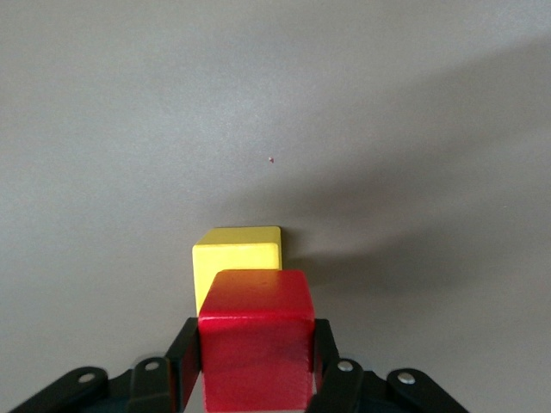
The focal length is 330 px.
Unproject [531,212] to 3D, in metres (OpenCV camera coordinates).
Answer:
(0.176, 0.001, 0.230)

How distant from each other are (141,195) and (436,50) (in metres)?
0.221

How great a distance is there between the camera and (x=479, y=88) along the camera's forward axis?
0.218m

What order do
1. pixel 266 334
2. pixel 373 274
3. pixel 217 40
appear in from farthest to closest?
pixel 373 274
pixel 217 40
pixel 266 334

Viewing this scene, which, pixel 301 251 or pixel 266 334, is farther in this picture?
pixel 301 251

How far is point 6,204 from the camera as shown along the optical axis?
0.236m

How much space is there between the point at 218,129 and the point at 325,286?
13.3cm

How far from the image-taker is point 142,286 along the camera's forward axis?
244 mm

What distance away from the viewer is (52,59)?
0.220 meters

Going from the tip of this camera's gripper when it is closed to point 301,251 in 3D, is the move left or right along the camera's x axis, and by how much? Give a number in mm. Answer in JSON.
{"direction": "right", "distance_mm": 27}

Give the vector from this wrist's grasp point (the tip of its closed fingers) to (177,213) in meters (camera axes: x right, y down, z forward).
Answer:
(-0.060, -0.060, 0.071)

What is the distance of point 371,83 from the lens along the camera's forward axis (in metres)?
0.219

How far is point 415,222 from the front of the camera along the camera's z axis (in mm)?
233

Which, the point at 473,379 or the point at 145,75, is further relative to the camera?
the point at 473,379

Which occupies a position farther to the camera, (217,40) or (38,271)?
(38,271)

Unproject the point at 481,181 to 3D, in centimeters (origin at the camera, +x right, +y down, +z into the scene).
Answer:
(14.0, -1.9, 22.7)

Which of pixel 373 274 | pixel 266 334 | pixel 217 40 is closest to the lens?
pixel 266 334

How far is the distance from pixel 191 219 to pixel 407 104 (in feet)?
0.547

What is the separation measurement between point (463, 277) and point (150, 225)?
0.745 ft

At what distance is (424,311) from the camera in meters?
0.242

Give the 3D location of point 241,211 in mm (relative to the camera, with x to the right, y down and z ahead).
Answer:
(-26, 1, 233)

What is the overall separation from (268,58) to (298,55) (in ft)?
0.065

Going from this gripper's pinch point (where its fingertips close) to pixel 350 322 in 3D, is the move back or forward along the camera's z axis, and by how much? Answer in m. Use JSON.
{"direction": "forward", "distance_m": 0.080}

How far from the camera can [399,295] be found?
241 millimetres

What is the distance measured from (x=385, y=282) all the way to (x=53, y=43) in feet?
0.914

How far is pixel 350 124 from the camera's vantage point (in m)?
0.223

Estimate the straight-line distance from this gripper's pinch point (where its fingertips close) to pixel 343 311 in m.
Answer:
0.098
